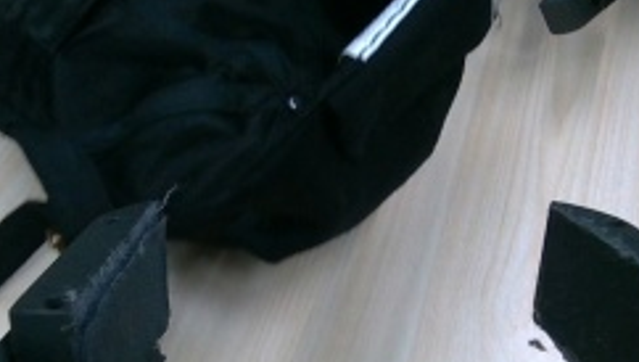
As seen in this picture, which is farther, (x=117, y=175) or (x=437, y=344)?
(x=117, y=175)

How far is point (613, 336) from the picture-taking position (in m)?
0.080

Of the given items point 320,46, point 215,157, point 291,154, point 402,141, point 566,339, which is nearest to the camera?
point 566,339

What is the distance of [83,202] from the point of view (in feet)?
0.551

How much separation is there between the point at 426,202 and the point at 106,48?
0.156m

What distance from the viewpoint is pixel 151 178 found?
0.226 metres

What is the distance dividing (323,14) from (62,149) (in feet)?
0.448

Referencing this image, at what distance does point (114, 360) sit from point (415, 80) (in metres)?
0.108

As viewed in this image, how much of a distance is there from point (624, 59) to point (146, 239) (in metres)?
0.281

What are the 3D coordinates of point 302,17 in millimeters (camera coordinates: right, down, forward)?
(-8, -75, 265)

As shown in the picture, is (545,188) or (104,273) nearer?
(104,273)

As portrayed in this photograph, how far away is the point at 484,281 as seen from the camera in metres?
0.220

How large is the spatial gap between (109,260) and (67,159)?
0.364 feet

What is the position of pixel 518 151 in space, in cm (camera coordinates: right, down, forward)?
(8.7, -1.3, 25.5)

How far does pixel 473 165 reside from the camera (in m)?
0.250

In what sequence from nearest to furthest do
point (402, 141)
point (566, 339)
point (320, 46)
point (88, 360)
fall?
point (88, 360) → point (566, 339) → point (402, 141) → point (320, 46)

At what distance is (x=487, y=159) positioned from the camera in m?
0.252

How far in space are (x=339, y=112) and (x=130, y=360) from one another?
74mm

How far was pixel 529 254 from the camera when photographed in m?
0.227

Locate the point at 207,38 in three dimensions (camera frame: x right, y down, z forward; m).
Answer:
(-0.051, -0.064, 0.260)

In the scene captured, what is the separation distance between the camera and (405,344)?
20.4 cm

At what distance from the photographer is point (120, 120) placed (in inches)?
9.48
